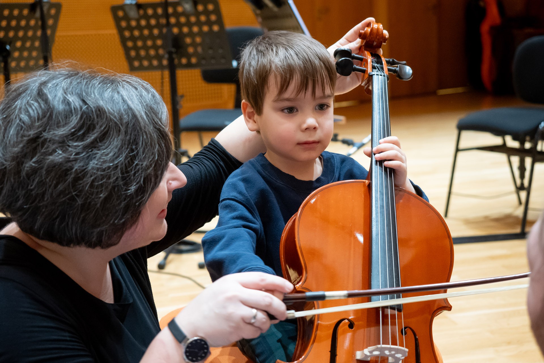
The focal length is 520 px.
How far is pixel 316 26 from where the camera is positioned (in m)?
7.15

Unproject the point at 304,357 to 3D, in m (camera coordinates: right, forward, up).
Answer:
(0.05, 0.82, -0.28)

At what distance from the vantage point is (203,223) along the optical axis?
1222 millimetres

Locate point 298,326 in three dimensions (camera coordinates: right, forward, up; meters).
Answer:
(0.05, 0.88, -0.25)

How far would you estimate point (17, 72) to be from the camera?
3070mm

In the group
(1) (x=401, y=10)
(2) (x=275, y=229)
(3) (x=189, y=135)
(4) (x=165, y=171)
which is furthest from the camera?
(1) (x=401, y=10)

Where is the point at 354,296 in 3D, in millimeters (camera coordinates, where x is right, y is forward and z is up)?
(112, 709, -156)

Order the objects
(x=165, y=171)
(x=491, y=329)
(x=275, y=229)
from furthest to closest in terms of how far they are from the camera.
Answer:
1. (x=491, y=329)
2. (x=275, y=229)
3. (x=165, y=171)

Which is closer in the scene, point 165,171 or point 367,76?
point 165,171

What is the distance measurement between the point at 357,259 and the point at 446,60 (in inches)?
315

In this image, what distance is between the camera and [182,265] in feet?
9.24

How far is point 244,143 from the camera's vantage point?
1252mm

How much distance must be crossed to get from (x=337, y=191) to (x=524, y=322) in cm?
148

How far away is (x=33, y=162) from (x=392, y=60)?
86 centimetres

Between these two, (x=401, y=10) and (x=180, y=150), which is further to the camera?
(x=401, y=10)

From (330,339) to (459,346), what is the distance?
4.26ft

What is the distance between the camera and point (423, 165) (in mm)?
4332

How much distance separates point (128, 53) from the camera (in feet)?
9.52

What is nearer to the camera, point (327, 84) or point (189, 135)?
point (327, 84)

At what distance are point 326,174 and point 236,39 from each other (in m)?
2.85

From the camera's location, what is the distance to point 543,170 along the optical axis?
4.15 metres

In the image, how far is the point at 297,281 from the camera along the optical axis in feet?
3.01

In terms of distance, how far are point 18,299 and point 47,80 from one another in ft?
1.05
